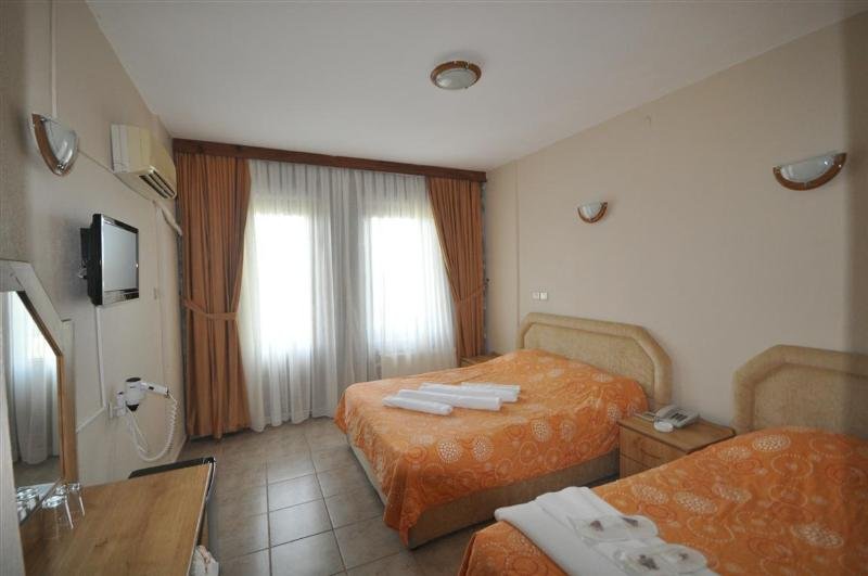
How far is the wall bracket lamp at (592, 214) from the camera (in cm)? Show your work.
Opposite edges: (577, 214), (608, 209)
True size: about 27.5 cm
Size in pixels = sqrt((608 - 577)^2 + (214 - 209)^2) = 31 px
Focal length: about 360 px
Distance = focal length * true size / size in pixels = 360 * 27.5 / 31 = 319.4 cm
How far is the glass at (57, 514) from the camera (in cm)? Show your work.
Opposite edges: (57, 494), (57, 539)
True size: about 12.9 cm
Size in pixels = 539 - 494 = 45 px
Distance = focal length * true size / size in pixels = 360 * 12.9 / 45 = 103.2 cm
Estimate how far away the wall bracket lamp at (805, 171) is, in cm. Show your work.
Opposite edges: (773, 176), (847, 157)
True size: about 40.7 cm
Size in pixels = sqrt((847 - 773)^2 + (176 - 157)^2) = 76 px
Distance = focal length * true size / size in pixels = 360 * 40.7 / 76 = 192.8 cm
